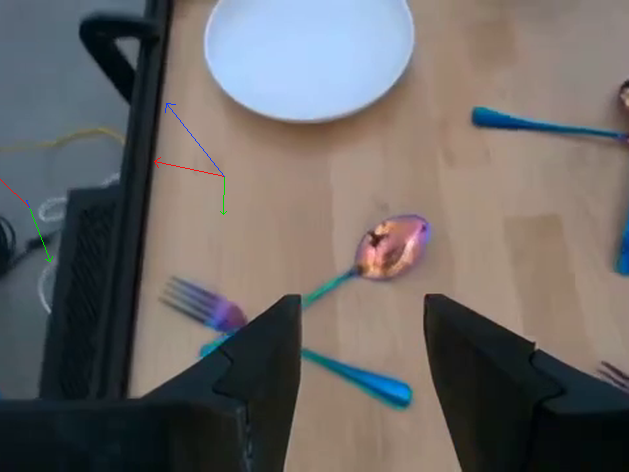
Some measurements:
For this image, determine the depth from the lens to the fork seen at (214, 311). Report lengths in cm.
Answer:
33.5 cm
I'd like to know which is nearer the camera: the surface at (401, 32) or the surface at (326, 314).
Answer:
The surface at (326, 314)
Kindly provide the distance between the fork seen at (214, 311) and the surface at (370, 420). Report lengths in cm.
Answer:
14.3 cm
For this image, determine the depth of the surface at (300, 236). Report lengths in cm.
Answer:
35.5 cm
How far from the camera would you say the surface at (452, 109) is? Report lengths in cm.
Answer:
38.6 cm
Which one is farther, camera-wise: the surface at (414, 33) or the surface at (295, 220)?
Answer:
The surface at (414, 33)
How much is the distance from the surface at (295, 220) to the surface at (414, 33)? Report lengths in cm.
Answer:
23.1 cm
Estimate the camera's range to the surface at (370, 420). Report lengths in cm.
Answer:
30.1 cm
